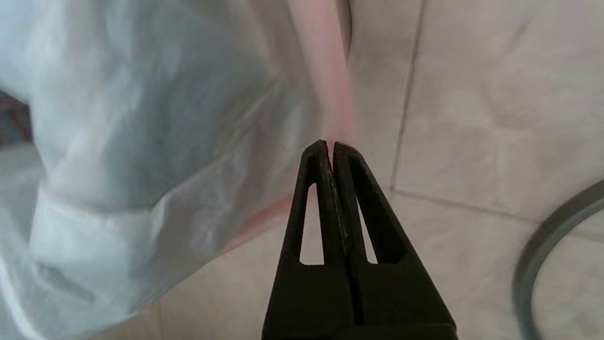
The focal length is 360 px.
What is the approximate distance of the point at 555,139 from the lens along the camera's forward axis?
0.903ft

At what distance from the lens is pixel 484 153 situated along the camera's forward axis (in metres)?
0.299

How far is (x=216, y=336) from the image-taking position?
50.8 centimetres

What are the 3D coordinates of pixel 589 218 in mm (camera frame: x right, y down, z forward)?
(228, 38, 283)

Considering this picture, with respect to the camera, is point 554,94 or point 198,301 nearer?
point 554,94

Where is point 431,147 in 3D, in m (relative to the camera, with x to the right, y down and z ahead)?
(0.113, -0.020, 0.314)

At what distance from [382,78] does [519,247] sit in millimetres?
189

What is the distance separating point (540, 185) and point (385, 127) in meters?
0.133

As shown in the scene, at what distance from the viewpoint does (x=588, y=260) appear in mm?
292

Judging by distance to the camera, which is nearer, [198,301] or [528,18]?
[528,18]

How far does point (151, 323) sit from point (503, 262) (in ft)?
1.648

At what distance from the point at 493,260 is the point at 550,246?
1.85 inches

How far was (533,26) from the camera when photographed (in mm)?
259

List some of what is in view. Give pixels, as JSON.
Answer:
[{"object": "bag", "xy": [130, 133]}]

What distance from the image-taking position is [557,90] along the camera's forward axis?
0.870 feet

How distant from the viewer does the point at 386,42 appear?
0.989 ft

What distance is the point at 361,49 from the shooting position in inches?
12.27

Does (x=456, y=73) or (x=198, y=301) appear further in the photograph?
(x=198, y=301)
